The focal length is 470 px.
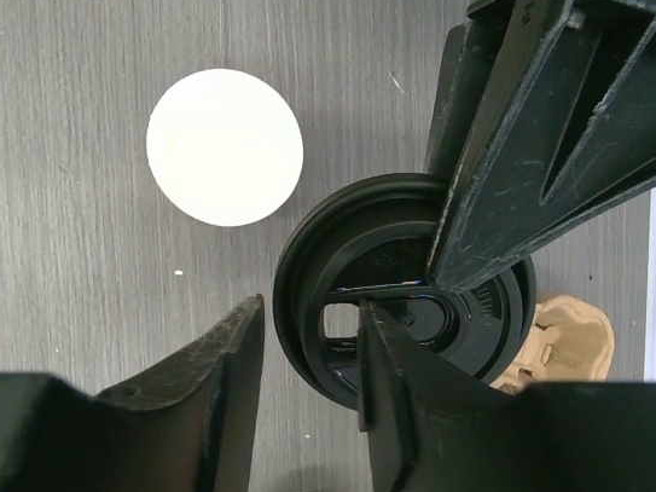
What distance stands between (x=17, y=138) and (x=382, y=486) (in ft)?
1.07

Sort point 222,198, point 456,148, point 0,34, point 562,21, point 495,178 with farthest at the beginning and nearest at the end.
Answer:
point 0,34 → point 222,198 → point 456,148 → point 495,178 → point 562,21

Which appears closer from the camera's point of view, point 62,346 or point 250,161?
point 250,161

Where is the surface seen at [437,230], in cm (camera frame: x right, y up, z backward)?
(3.2, 0.5, -13.8)

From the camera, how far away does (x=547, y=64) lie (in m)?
0.12

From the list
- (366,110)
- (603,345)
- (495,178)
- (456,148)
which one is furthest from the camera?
(603,345)

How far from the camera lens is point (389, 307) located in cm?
14.9

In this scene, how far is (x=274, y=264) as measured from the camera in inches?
14.80

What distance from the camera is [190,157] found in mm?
260

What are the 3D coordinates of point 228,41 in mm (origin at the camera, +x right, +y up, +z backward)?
(-75, 153, -355)

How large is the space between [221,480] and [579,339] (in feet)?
1.46

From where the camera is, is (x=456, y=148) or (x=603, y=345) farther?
(x=603, y=345)

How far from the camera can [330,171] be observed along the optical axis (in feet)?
1.28

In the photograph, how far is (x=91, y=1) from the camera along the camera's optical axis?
0.32 meters

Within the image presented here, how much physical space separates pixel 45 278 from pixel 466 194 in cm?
30.0

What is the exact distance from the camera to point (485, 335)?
15.5 cm

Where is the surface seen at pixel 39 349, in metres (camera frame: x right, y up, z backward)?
(-0.198, -0.071, -0.316)

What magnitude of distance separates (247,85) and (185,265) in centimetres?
14.6

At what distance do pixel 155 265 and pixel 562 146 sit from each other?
0.29 m

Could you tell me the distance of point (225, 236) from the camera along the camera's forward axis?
14.19 inches

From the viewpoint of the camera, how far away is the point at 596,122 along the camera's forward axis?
0.12 metres

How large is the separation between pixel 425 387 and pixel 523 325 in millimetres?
94

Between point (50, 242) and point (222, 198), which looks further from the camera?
point (50, 242)
